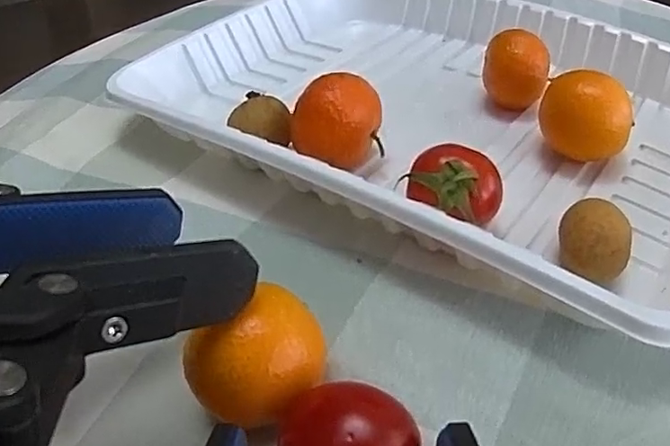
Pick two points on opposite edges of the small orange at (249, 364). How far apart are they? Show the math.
True size ≈ 3.6 cm
Endpoints: (198, 402), (315, 317)
Size in pixels = √((315 − 198)² + (402 − 317)²) = 145 px
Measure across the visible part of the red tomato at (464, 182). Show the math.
True size ≈ 3.0 cm
Endpoints: (413, 162), (501, 198)
Size in pixels = √((501 − 413)² + (198 − 162)²) = 95 px
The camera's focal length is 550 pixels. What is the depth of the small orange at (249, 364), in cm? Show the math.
Distance from the camera = focal length × true size ÷ size in pixels = 550 × 3.6 ÷ 145 = 13.7 cm
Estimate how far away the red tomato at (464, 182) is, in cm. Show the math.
Distance from the camera = focal length × true size ÷ size in pixels = 550 × 3.0 ÷ 95 = 17.4 cm
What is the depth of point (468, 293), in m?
0.168
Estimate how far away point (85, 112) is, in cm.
28.1
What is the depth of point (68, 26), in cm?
205.1
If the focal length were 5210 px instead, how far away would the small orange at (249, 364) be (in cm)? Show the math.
Distance from the camera = focal length × true size ÷ size in pixels = 5210 × 3.6 ÷ 145 = 129.4 cm
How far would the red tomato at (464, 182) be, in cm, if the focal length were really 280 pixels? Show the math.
Distance from the camera = focal length × true size ÷ size in pixels = 280 × 3.0 ÷ 95 = 8.8 cm
